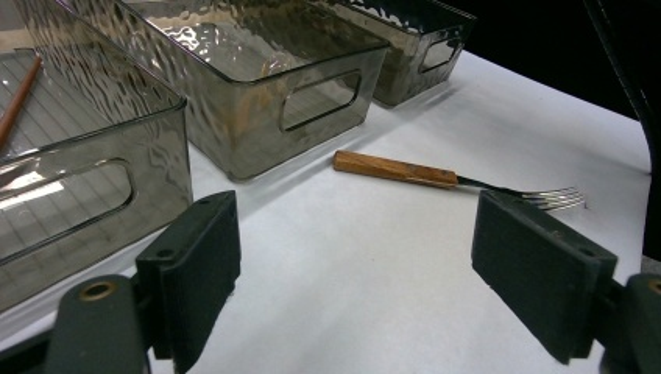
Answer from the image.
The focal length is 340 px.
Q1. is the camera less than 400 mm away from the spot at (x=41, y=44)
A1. yes

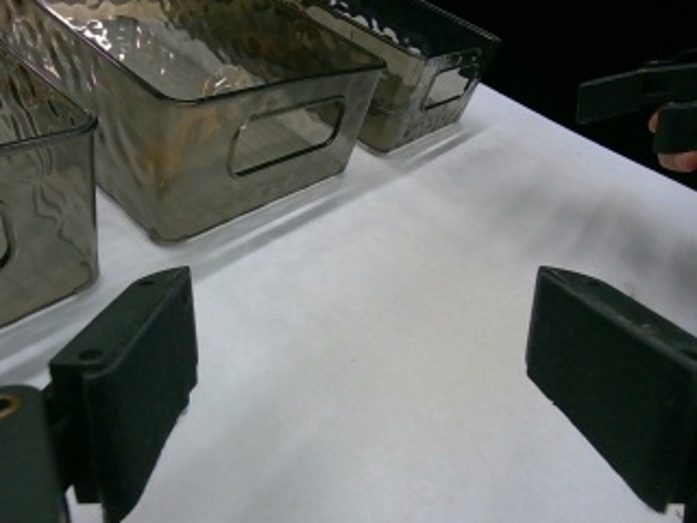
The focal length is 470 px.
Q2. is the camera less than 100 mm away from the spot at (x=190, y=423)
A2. no

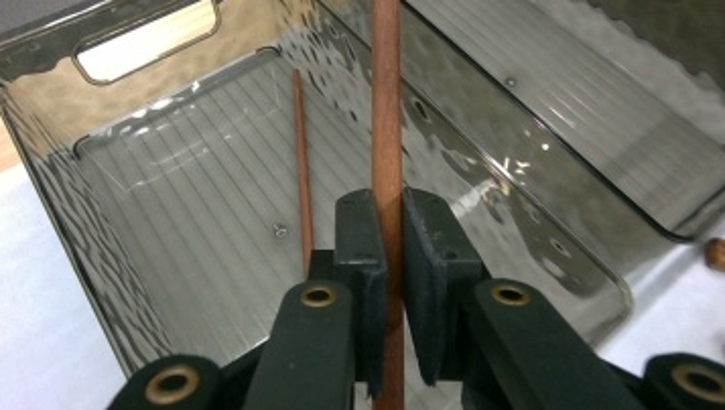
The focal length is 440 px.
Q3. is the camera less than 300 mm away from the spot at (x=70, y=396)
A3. yes

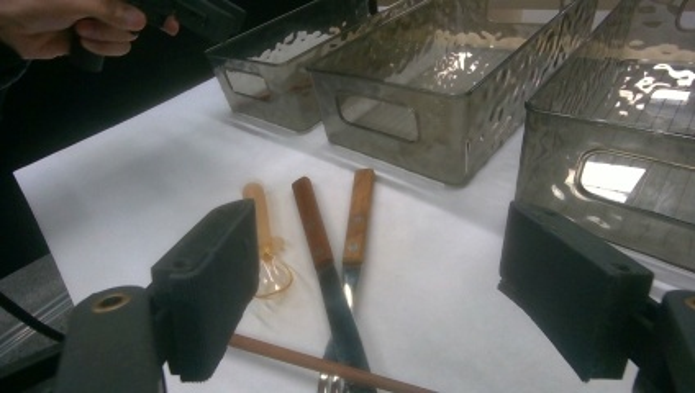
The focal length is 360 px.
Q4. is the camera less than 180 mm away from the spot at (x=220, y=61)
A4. no

